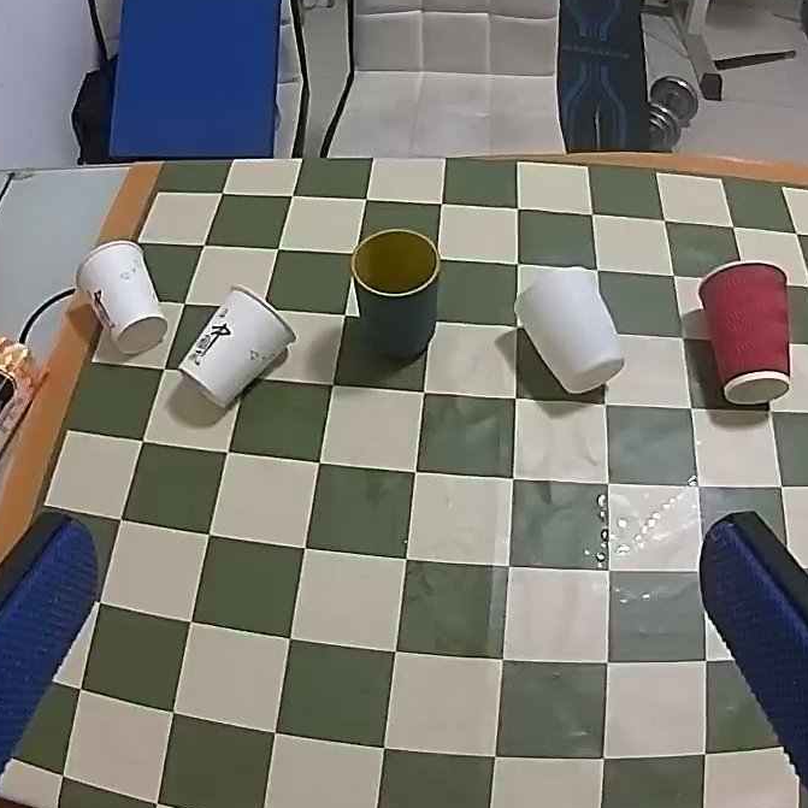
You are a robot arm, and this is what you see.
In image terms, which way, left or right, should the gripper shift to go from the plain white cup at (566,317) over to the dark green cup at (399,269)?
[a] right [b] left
b

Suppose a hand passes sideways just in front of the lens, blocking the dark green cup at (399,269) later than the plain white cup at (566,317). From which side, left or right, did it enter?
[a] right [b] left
a

